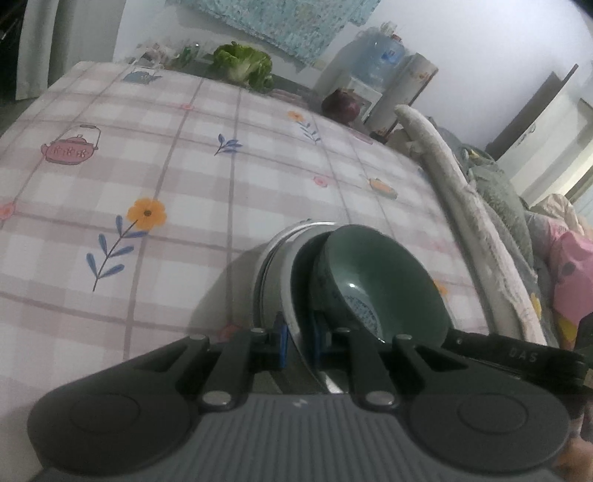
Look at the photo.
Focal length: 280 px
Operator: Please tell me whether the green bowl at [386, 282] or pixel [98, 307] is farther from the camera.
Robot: green bowl at [386, 282]
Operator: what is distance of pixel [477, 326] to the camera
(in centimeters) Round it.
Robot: 35
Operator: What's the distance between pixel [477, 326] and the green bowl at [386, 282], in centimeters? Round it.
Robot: 25
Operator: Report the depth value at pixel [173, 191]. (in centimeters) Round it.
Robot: 24
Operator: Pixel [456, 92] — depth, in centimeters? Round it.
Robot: 177
